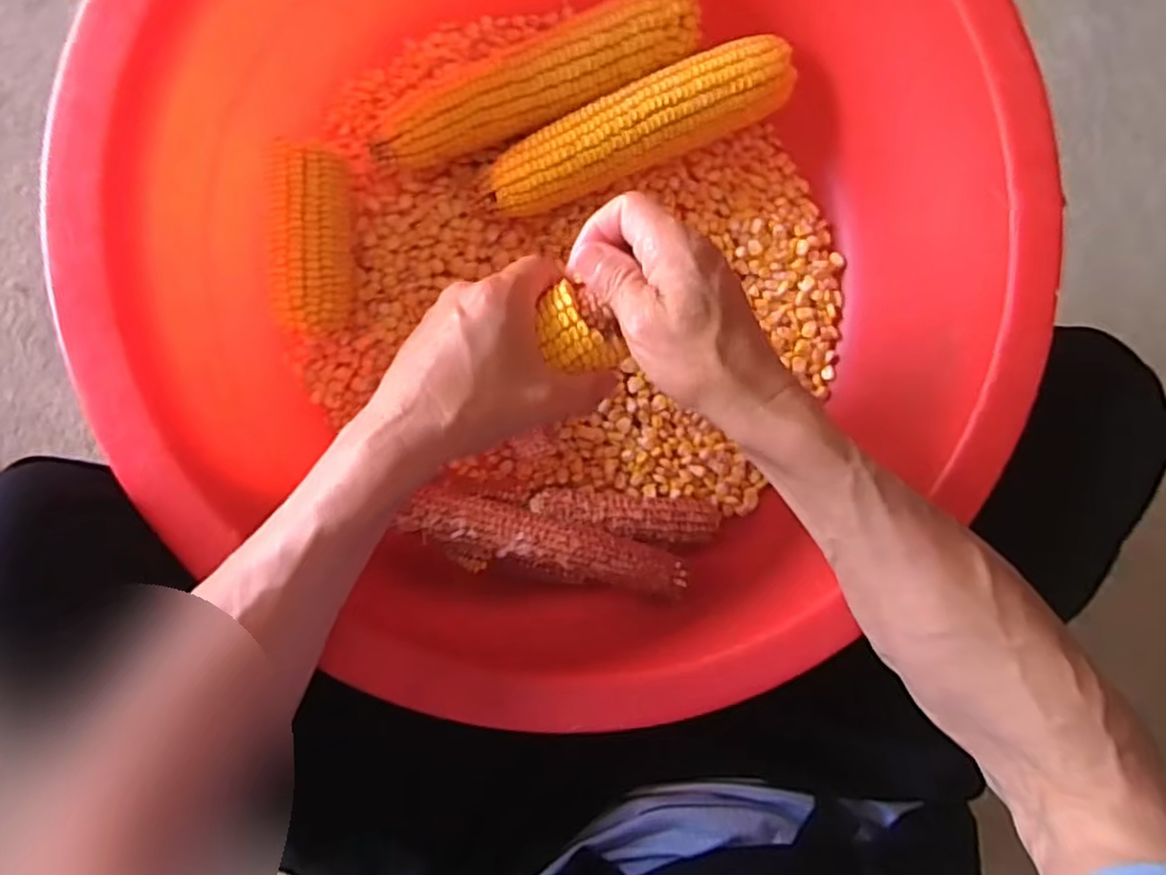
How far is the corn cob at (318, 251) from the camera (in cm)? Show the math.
Edge pixels: (313, 144), (313, 338)
Real size ~ 12.5 cm
Size in pixels = 338 - 144 = 194 px
Focal length ~ 680 px
Distance = focal length * real size / size in pixels = 680 * 12.5 / 194 = 43.8 cm
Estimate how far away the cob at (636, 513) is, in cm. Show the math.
Edge pixels: (527, 505), (719, 526)
Real size ~ 13.3 cm
Size in pixels = sqrt((719 - 527)**2 + (526 - 505)**2) = 193 px
Distance = focal length * real size / size in pixels = 680 * 13.3 / 193 = 46.9 cm
